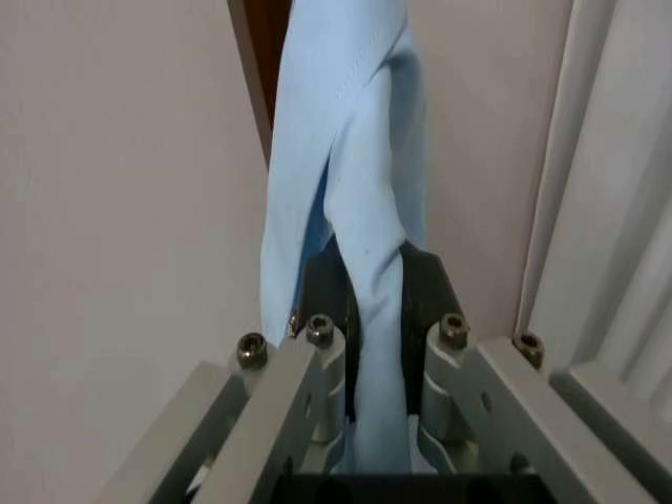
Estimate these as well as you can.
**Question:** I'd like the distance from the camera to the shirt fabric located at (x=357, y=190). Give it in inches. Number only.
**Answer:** 4.4

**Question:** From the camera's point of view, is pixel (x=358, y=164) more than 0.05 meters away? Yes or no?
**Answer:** Yes

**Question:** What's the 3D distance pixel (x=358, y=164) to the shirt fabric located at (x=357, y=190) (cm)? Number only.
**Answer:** 0.7

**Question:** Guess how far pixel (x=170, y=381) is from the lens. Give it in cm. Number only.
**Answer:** 42.0

